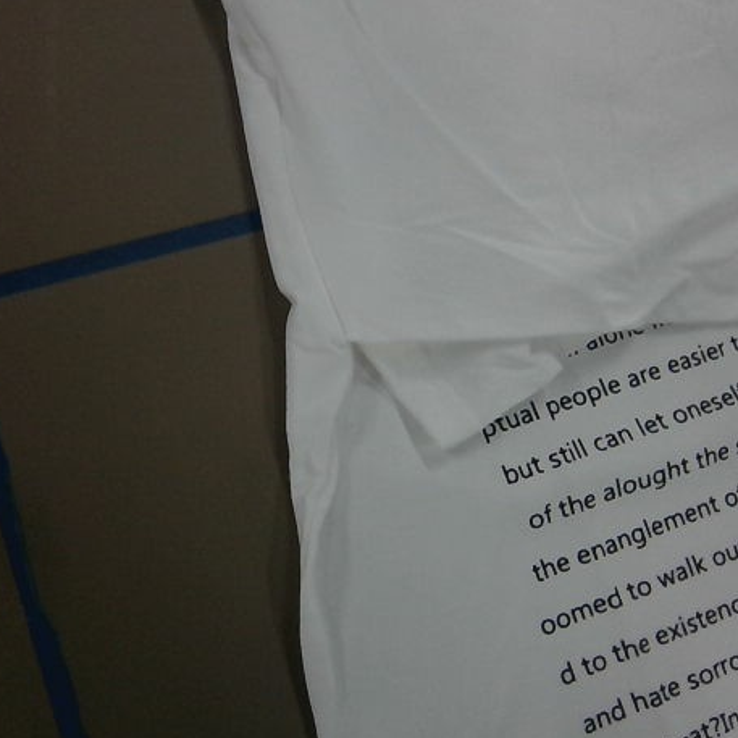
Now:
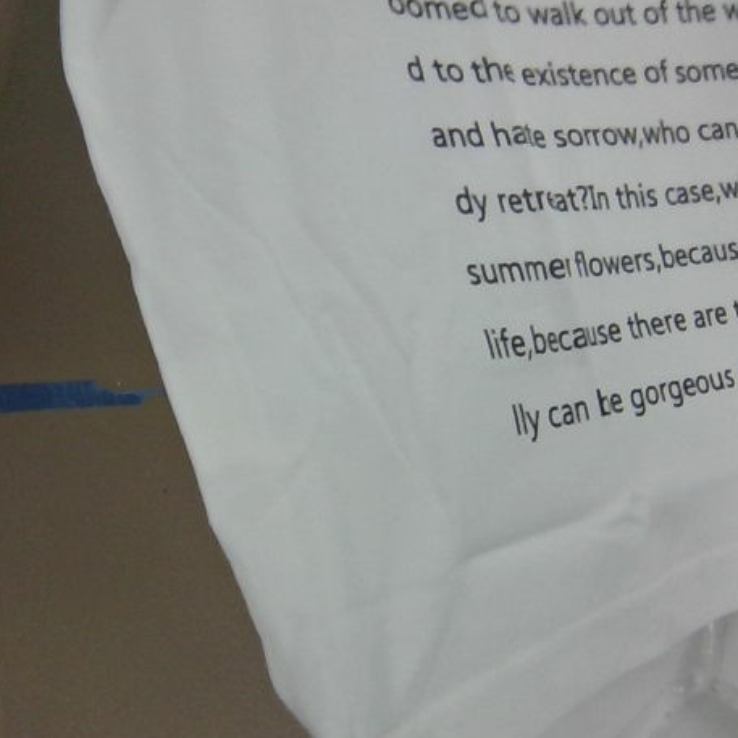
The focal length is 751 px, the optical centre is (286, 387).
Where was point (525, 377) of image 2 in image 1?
out of view
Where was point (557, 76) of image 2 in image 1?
out of view
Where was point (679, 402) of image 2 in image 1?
out of view
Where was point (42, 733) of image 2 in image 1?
out of view
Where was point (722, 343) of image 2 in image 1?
out of view
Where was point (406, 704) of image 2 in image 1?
out of view
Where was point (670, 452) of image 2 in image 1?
out of view
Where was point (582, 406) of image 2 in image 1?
out of view
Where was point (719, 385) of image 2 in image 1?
out of view
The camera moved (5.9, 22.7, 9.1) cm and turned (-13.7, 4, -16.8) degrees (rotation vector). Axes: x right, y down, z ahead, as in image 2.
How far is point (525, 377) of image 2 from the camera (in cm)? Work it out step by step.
Same point in image 1: out of view, so can't triangulate
Depth ≈ 20.8 cm
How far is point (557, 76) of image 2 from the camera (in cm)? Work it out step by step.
Same point in image 1: out of view, so can't triangulate
Depth ≈ 21.8 cm
